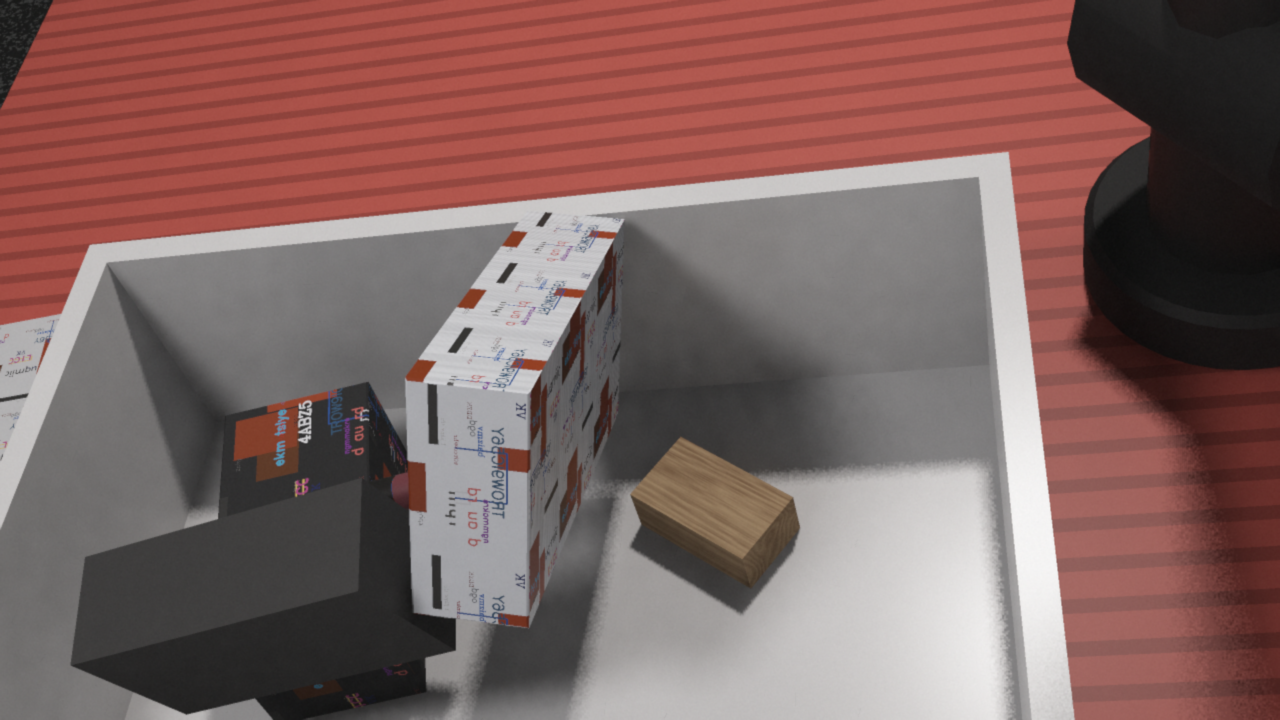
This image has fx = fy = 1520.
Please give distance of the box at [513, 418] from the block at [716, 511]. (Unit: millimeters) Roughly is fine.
176
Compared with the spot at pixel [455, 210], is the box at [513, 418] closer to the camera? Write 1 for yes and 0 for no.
1
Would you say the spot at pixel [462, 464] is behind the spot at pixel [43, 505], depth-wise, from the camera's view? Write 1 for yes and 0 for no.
0
